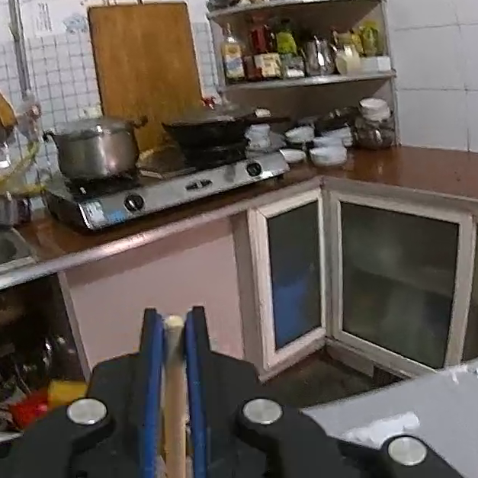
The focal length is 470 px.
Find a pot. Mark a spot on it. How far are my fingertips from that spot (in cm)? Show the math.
Where the fingertips would meet: at (174, 327), depth ≈ 12.9 cm
Pot: at (94, 146), depth ≈ 130.4 cm
Ahead = object depth − fingertip depth = 130.4 − 12.9 = 117.5 cm
Right of the fingertips ≈ -21.4 cm
Down from the fingertips ≈ -18.0 cm
Straight-line distance = √(ahead² + right² + down²) = √(117.5² + (-21.4)² + (-18.0)²) = 120.8 cm
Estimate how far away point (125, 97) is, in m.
1.720
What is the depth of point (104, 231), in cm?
123.3
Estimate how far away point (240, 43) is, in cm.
189.5
